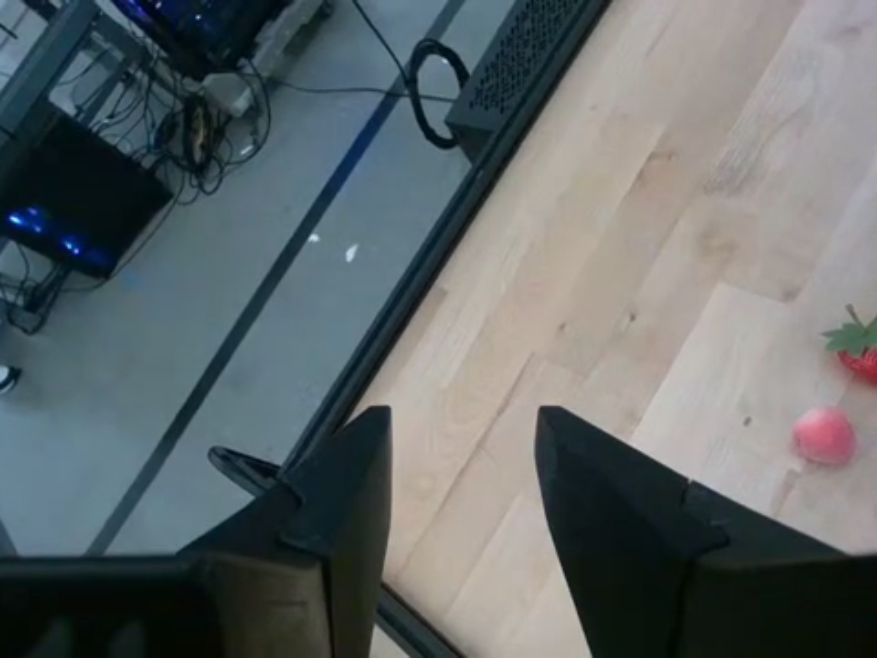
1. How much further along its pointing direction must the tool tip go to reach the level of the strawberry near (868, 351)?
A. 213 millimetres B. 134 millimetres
A
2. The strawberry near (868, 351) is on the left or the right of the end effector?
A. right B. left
A
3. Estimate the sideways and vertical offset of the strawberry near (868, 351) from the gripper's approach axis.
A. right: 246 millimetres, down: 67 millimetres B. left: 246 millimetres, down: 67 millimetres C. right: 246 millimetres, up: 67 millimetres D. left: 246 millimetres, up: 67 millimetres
A
